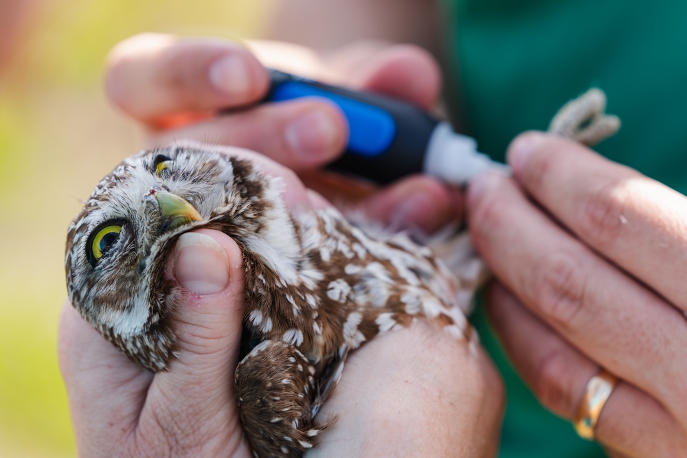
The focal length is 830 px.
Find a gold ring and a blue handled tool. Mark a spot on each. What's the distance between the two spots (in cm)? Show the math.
Gold ring: pixel (593, 403), depth ≈ 21.6 cm
Blue handled tool: pixel (389, 134), depth ≈ 24.1 cm
Gap across the image ≈ 8.9 cm
Depth gap = 24.1 - 21.6 = 2.5 cm
Total distance = √(gap across the image² + depth gap²) = √(8.9² + 2.5²) = 9.2 cm
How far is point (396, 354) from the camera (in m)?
0.198
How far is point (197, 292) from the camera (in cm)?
17.3
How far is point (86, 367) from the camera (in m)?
0.198
